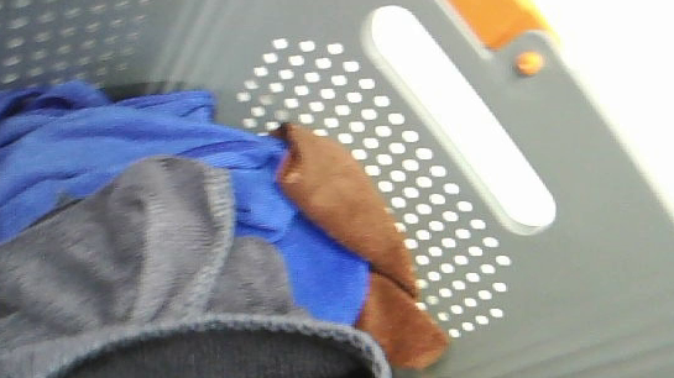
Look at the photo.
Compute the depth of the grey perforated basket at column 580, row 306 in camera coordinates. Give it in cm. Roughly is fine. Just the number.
26
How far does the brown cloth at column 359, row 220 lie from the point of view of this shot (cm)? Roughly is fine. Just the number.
29
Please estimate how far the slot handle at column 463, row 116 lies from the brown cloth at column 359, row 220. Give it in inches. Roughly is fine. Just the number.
3
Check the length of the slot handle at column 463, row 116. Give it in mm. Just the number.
116
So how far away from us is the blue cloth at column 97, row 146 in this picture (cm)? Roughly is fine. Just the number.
25
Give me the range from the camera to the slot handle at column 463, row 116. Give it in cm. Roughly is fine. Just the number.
26
